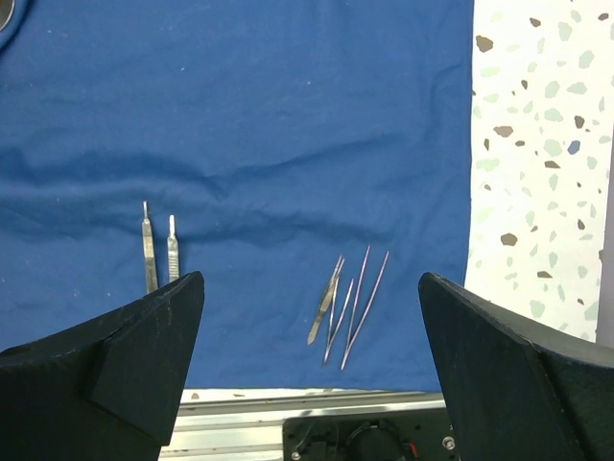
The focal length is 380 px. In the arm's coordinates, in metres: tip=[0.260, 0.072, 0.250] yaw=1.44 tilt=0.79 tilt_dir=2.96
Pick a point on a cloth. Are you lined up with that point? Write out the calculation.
Cloth: pixel (297, 130)
Going straight down, the gripper lands at: (300, 233)
Offset right in the picture ≈ -0.003 m
Offset up in the picture ≈ 0.100 m
Picture right, in the arm's axes = (cos(yaw), sin(yaw)) = (cos(1.44), sin(1.44)) = (0.130, 0.991)
Picture up, in the arm's axes = (-sin(yaw), cos(yaw)) = (-0.991, 0.130)
Move = offset right × picture right + offset up × picture up = -0.003 × (0.130, 0.991) + 0.100 × (-0.991, 0.130) = (-0.099, 0.010) m
New position = tip + move = (0.260, 0.072) + (-0.099, 0.010) = (0.161, 0.082) m
Length of the move = √((-0.099)² + 0.010²) = 0.100 m
Lined up (within 0.02 m)? 0.100 ≥ 0.02, so no
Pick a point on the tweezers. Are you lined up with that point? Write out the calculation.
Tweezers: pixel (331, 288)
Going straight down, the gripper lands at: (300, 233)
Offset right in the picture ≈ 0.032 m
Offset up in the picture ≈ -0.057 m
Picture right, in the arm's axes = (cos(yaw), sin(yaw)) = (cos(1.44), sin(1.44)) = (0.130, 0.991)
Picture up, in the arm's axes = (-sin(yaw), cos(yaw)) = (-0.991, 0.130)
Move = offset right × picture right + offset up × picture up = 0.032 × (0.130, 0.991) + (-0.057) × (-0.991, 0.130) = (0.061, 0.024) m
New position = tip + move = (0.260, 0.072) + (0.061, 0.024) = (0.321, 0.096) m
Length of the move = √(0.061² + 0.024²) = 0.066 m
Lined up (within 0.02 m)? 0.066 ≥ 0.02, so no
